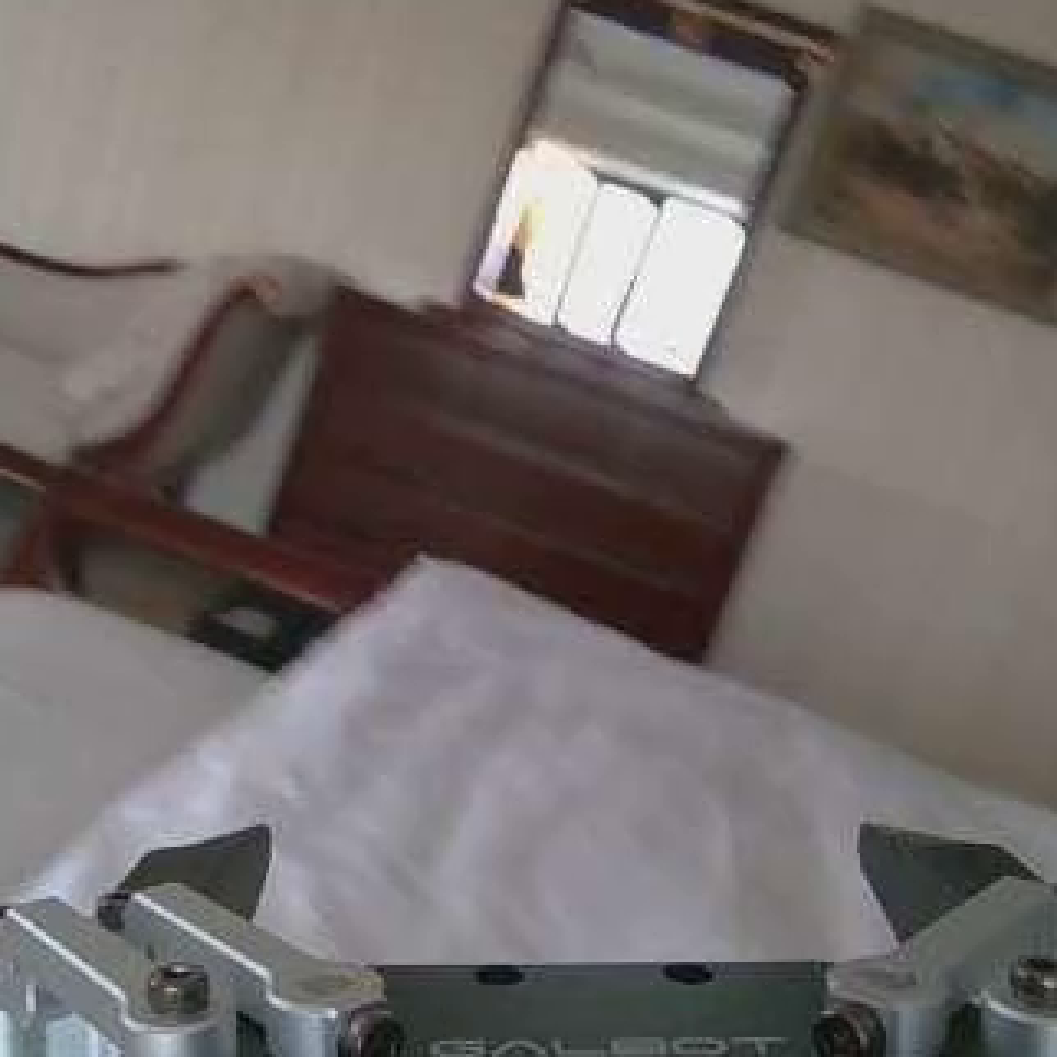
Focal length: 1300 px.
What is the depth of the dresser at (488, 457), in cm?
319.9
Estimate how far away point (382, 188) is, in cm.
357.0
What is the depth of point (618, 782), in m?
1.137
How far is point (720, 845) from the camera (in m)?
1.071
